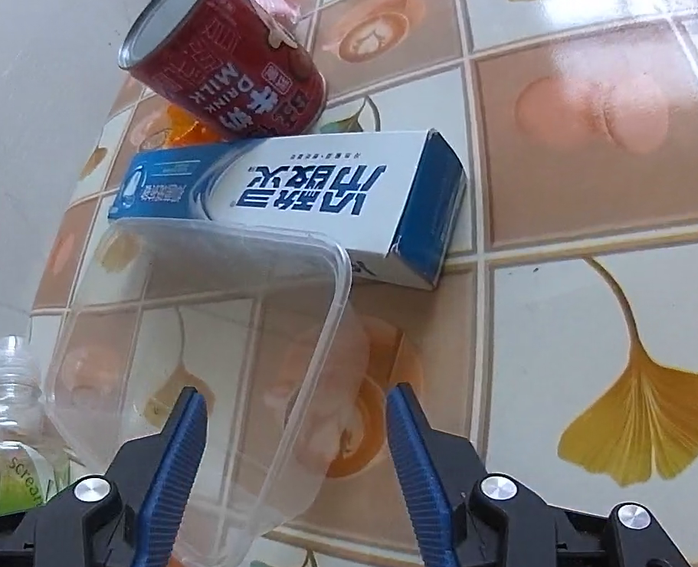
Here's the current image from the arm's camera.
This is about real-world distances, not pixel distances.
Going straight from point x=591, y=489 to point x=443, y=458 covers 6 centimetres.
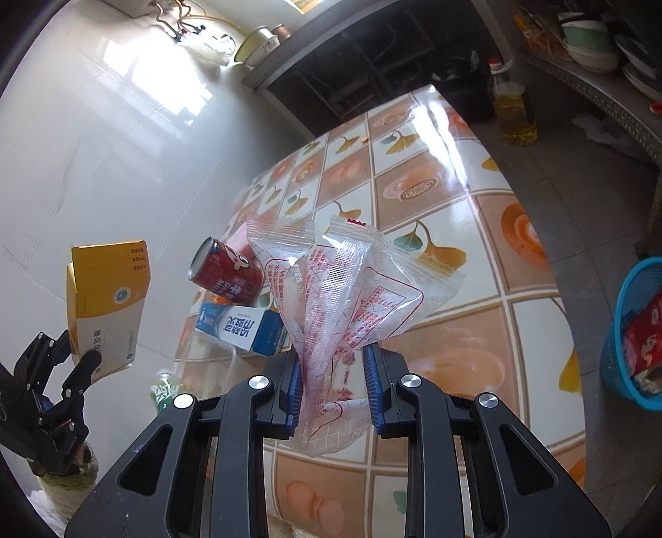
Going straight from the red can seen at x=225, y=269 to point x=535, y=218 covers 78 centimetres.
